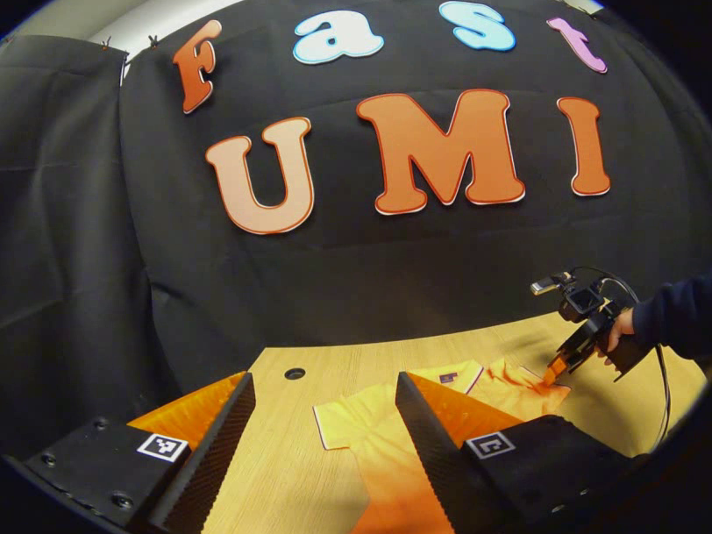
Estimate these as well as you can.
Input: Which is farther away in this picture, pixel column 507, row 138 or pixel column 246, row 341?
Output: For pixel column 507, row 138 versus pixel column 246, row 341, the deeper object is pixel column 246, row 341.
Input: Pixel column 494, row 125 and pixel column 235, row 195: which is further from the camera?
Output: Between pixel column 494, row 125 and pixel column 235, row 195, the more distant from the lens is pixel column 235, row 195.
Input: Say the depth of pixel column 444, row 95. [centimeters]
Output: Looking through the camera, pixel column 444, row 95 is about 28.9 centimeters away.
Input: What's the straight distance from pixel column 235, row 195 over to pixel column 494, row 125 (centimeters)?
Output: Between pixel column 235, row 195 and pixel column 494, row 125, the distance is 38.3 centimeters.
